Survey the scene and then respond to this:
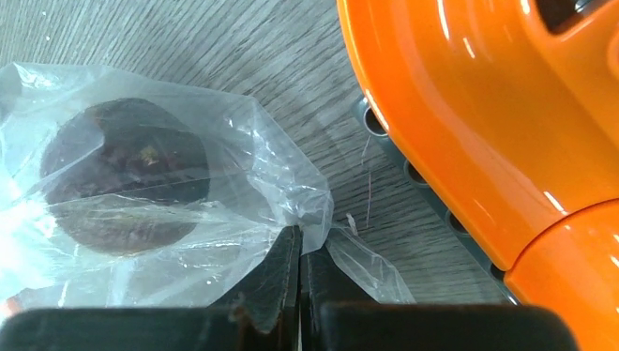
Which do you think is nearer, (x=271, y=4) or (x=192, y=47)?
(x=271, y=4)

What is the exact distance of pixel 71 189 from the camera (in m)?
0.159

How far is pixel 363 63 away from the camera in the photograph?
7.7 centimetres

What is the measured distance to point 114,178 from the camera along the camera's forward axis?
15.7cm

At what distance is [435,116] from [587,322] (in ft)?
0.165

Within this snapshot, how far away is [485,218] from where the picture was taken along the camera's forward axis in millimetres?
80

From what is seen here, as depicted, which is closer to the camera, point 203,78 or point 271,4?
point 271,4

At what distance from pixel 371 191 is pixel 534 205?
0.055 meters

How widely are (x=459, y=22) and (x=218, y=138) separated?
0.102 metres

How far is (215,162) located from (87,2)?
0.267 ft

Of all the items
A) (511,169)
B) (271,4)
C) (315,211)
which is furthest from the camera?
(315,211)

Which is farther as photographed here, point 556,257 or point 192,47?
point 192,47

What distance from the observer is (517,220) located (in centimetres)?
7.9

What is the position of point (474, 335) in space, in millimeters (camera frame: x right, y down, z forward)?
(14, 13, 33)

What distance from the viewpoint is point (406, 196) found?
0.395 feet

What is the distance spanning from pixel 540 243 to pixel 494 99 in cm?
3.1

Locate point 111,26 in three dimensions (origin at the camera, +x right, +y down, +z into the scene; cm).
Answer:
(-7.7, -5.8, 15.9)

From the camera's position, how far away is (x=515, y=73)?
68 millimetres

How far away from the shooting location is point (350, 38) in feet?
0.250

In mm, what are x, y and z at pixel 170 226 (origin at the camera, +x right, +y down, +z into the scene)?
(-56, 21, 163)

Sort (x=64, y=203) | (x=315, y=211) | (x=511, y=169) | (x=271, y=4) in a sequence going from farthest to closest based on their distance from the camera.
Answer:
(x=64, y=203), (x=315, y=211), (x=271, y=4), (x=511, y=169)

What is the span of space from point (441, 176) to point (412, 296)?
0.070 metres

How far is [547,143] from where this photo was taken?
7.2 centimetres
